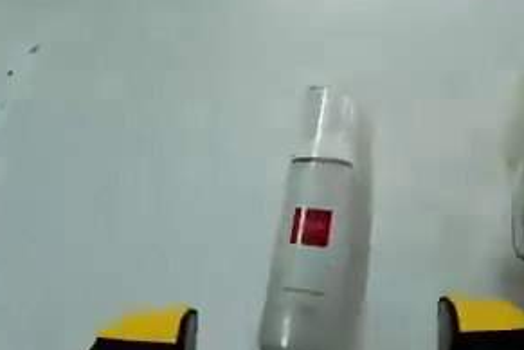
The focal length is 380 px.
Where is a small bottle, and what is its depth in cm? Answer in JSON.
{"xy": [308, 285], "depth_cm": 13.3}
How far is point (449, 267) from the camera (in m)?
0.15
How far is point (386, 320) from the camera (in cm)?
14.5
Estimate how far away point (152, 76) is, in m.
0.24
